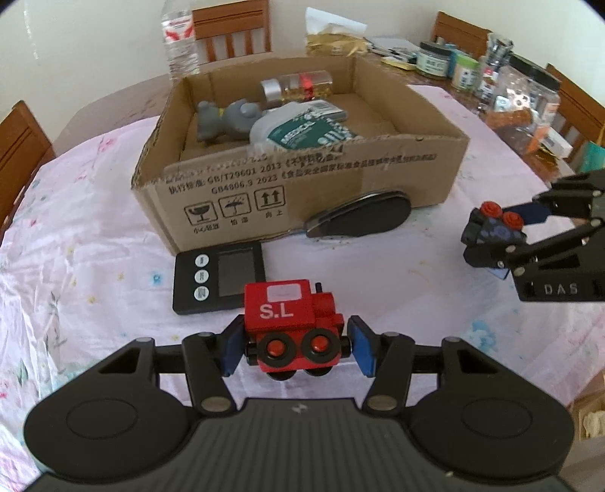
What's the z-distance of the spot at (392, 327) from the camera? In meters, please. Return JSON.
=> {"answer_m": 0.176}
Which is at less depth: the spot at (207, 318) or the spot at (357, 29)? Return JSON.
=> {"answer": "spot at (207, 318)"}
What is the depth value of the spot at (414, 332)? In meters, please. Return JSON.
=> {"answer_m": 0.172}
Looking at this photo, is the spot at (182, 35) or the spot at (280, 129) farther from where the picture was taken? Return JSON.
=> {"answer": "spot at (182, 35)"}
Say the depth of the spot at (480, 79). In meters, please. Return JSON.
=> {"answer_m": 0.394}
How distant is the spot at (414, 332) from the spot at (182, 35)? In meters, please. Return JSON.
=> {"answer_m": 0.551}
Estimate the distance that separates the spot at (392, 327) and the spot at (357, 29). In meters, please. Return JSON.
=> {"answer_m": 0.535}
